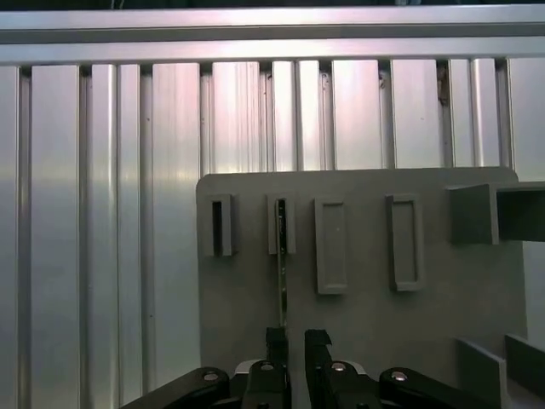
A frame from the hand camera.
The ribbed aluminium counter at (x=102, y=212) has a depth from the camera of 21.9 centimetres.
The estimated depth of pixel (x=139, y=168) from the camera is 22.1 centimetres.
From where the picture was taken, the slotted block at (x=281, y=227) is about 19.5 centimetres away.
The segment joining the ribbed aluminium counter at (x=102, y=212) and the slotted block at (x=281, y=227) has a length of 11.9 centimetres.
Along the camera's viewing axis, pixel (x=450, y=215) is 21.3 centimetres out.
The image puts pixel (x=403, y=46) at a depth of 22.5 centimetres.
In camera coordinates, pixel (x=450, y=203) has a depth of 21.3 centimetres.
